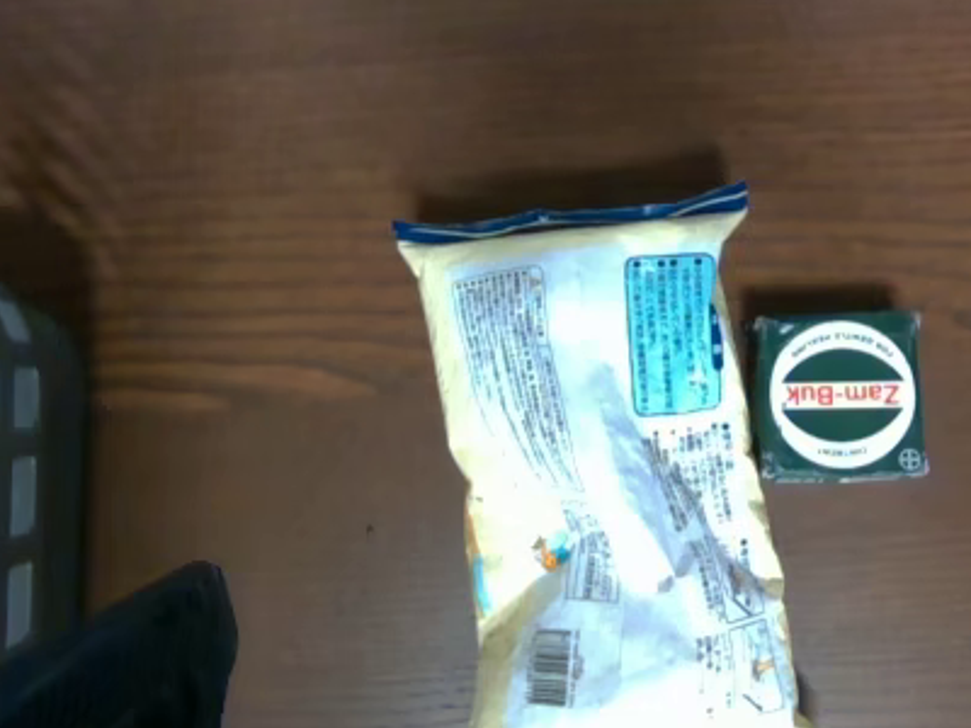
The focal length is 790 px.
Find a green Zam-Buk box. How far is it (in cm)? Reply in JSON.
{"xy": [838, 389], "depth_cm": 29.8}
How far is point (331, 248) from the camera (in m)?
0.33
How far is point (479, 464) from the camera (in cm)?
28.7
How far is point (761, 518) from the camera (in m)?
0.29
